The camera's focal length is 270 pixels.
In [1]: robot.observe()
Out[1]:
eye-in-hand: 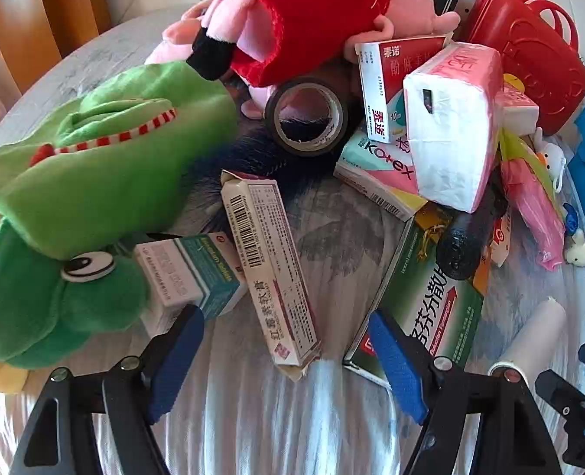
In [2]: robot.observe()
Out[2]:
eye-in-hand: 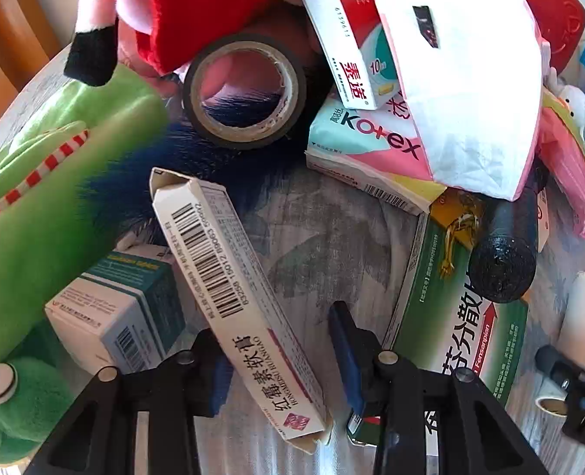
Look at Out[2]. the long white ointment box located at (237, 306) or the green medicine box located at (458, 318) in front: the long white ointment box
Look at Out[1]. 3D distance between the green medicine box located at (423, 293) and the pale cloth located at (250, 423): 0.138 m
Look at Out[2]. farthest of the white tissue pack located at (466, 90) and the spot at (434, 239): the spot at (434, 239)
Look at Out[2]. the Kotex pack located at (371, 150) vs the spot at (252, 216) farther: the spot at (252, 216)
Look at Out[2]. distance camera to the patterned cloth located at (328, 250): 0.138 m
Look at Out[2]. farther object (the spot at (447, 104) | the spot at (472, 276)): the spot at (472, 276)
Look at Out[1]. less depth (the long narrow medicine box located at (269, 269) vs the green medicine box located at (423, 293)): the long narrow medicine box
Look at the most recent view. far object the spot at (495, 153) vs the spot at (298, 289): the spot at (298, 289)
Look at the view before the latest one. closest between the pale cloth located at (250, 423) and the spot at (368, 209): the pale cloth located at (250, 423)
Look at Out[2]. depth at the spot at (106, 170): 0.102 m
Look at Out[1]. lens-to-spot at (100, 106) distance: 0.135 m
